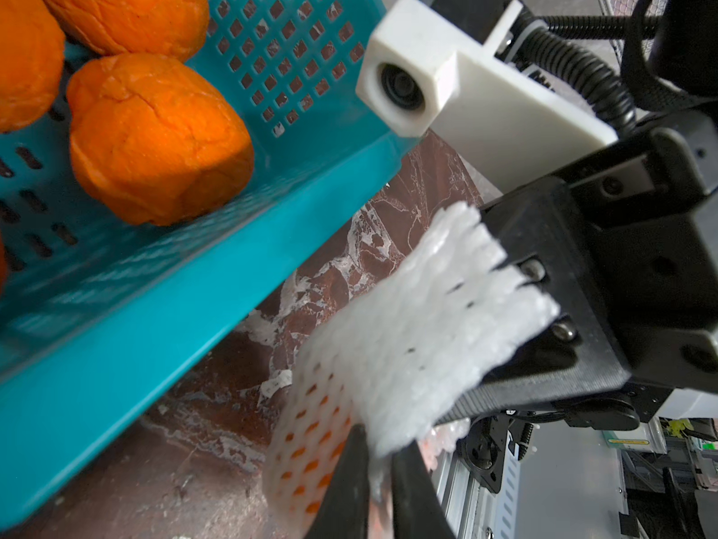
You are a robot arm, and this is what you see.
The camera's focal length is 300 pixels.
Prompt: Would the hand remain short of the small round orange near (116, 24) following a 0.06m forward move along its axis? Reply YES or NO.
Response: YES.

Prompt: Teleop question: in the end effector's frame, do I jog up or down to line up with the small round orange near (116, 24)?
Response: Up.

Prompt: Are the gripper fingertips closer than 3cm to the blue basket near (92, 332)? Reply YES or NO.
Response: NO.

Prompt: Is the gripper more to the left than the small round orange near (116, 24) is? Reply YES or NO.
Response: NO.

